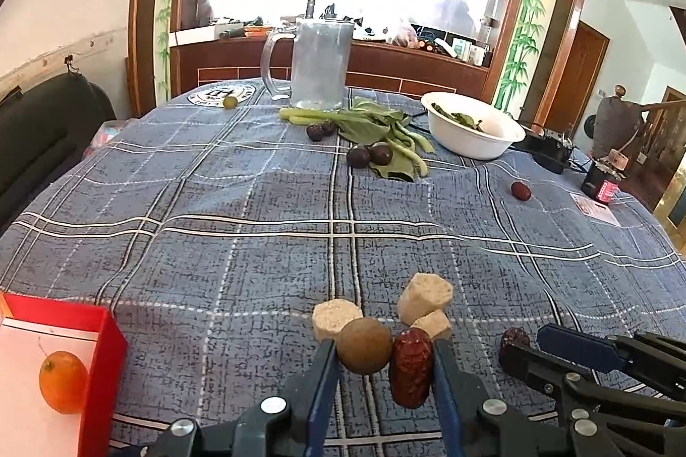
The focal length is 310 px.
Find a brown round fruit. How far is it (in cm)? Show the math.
Location: (364, 345)
Edge pixels: (364, 317), (364, 375)
Span in the image = 375 - 317 = 58 px
Actual span ≈ 2.1 cm
Distance = focal length * actual span / span in the image = 310 * 2.1 / 58 = 11.2 cm
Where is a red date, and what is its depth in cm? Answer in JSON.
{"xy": [411, 373], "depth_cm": 10.6}
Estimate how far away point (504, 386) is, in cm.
15.5
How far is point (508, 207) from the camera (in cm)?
30.0
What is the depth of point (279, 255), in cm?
19.7
